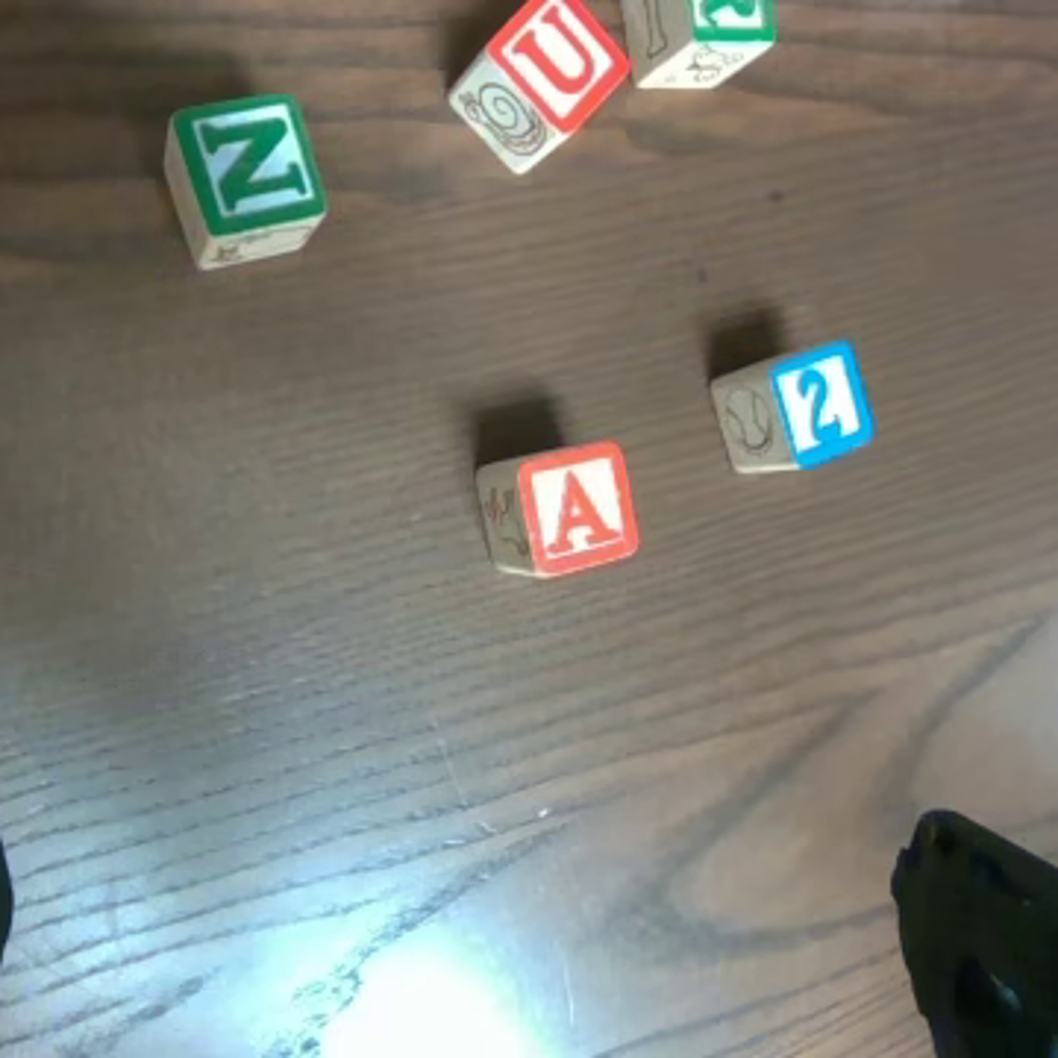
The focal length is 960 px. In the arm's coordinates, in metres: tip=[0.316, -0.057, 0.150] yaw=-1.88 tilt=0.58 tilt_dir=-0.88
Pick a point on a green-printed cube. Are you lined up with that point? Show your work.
Green-printed cube: pixel (689, 48)
Going straight down, the gripper lands at: (231, 673)
Offset right in the image ~ 0.114 m
Offset up in the image ~ 0.169 m
Image right, in the arm's axes = (cos(yaw), sin(yaw)) = (cos(-1.88), sin(-1.88)) = (-0.304, -0.953)
Image up, in the arm's axes = (-sin(yaw), cos(yaw)) = (0.953, -0.304)
Move = offset right * image right + offset up * image up = 0.114 * (-0.304, -0.953) + 0.169 * (0.953, -0.304) = (0.126, -0.160) m
Target = tip + move = (0.316, -0.057) + (0.126, -0.160) = (0.442, -0.217) m
Distance to move = sqrt(0.126**2 + (-0.160)**2) = 0.204 m
Lined up (within 0.02 m)? 0.204 >= 0.02, so no
